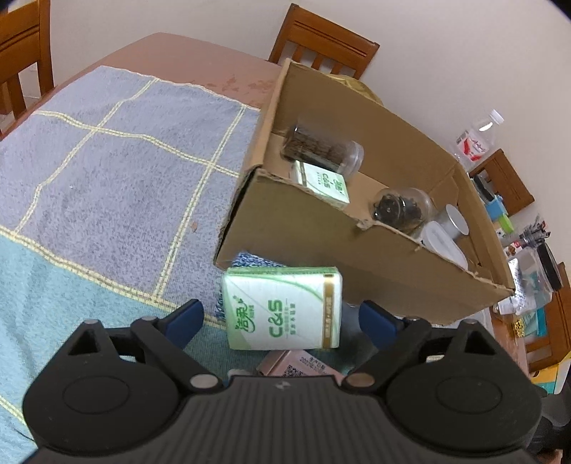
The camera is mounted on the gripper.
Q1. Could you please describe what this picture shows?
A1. The picture shows a black gripper at a green and white packet beside an open cardboard box of assorted items, on a table partly covered by a blue striped cloth with wooden chairs around it.

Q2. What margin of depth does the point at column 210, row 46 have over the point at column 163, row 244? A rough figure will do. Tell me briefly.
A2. By about 27 cm.

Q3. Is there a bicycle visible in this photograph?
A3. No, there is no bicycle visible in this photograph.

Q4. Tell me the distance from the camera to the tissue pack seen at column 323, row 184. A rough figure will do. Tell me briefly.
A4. About 29 cm.

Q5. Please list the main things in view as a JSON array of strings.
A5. ["black gripper fingers", "green and white packet", "open brown cardboard box", "transparent containers", "table", "blue cloth with pale stripes", "wooden chairs", "clear bottle with a white cap"]

